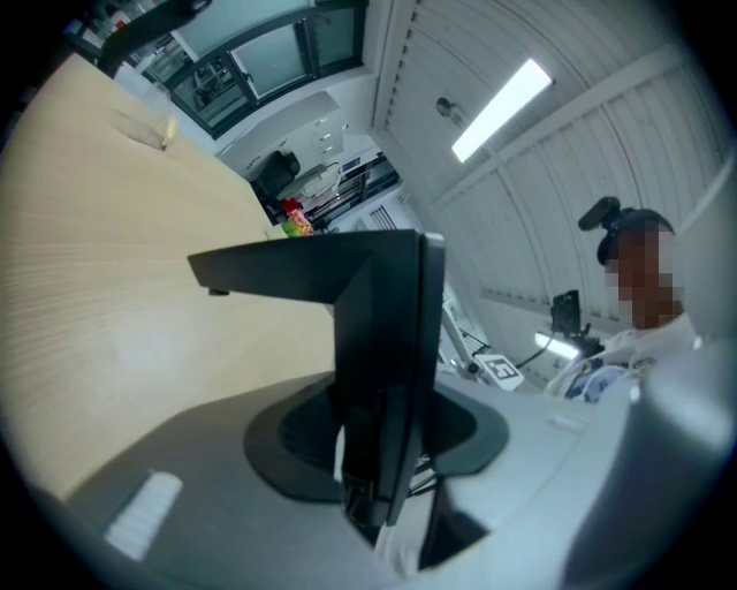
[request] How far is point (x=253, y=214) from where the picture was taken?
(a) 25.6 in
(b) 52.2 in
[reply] a
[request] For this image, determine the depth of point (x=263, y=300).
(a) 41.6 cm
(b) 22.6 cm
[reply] a
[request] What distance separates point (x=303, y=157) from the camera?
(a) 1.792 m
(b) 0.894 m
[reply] a
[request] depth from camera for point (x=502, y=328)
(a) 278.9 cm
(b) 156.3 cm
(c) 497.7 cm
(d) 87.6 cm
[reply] a
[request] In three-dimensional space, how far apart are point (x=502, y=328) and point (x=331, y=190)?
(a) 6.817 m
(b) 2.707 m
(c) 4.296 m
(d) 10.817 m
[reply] c
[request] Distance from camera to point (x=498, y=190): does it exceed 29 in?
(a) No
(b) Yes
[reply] b
